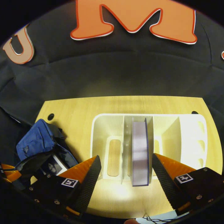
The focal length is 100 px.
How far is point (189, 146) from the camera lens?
0.682 ft

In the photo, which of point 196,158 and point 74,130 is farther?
point 74,130

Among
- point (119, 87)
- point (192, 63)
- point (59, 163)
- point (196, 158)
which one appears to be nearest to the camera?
point (196, 158)

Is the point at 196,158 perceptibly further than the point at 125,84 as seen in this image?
No

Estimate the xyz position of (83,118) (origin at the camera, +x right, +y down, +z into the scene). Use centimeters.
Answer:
(-14.7, 4.0, 49.6)

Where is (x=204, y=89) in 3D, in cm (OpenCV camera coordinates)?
(50.7, -15.1, 36.1)

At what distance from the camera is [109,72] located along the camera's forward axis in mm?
366

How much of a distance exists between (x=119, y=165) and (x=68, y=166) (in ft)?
0.74

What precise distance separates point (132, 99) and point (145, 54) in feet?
0.98

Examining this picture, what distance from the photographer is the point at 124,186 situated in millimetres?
286

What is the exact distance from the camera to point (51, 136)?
0.35m

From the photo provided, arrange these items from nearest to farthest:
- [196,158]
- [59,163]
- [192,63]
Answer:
[196,158] → [192,63] → [59,163]

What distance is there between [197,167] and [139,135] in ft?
0.77

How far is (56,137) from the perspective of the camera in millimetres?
371

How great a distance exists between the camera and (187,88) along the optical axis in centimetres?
40.0

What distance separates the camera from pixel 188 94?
45.0 centimetres

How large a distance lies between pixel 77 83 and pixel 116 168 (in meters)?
0.46

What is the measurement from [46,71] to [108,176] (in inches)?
22.04

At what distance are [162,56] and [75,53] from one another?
0.946 ft

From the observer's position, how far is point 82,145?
16.33 inches

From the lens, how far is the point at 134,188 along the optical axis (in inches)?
10.80

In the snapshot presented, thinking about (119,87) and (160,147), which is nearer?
(160,147)

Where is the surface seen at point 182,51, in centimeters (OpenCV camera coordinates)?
(21.6, -22.7, 20.2)
